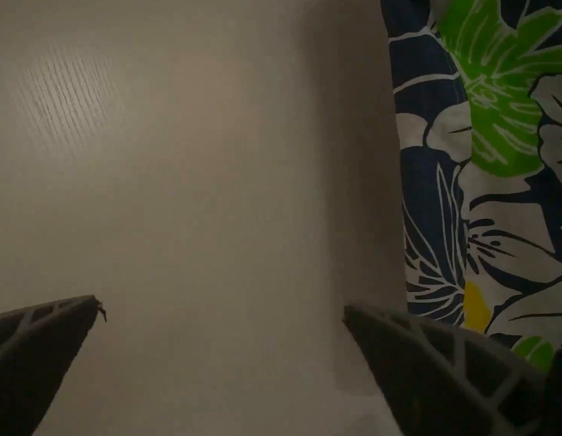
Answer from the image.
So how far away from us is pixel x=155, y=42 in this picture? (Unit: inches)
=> Pixel x=155, y=42 sits about 11.4 in away.
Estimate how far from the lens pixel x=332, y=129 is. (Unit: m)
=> Approximately 0.386 m.
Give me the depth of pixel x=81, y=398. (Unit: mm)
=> Depth: 280 mm.
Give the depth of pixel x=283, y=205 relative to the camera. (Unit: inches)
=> Estimated at 14.4 in.
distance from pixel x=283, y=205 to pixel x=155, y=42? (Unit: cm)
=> That's roughly 19.1 cm.
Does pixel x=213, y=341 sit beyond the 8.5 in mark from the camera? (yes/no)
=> Yes
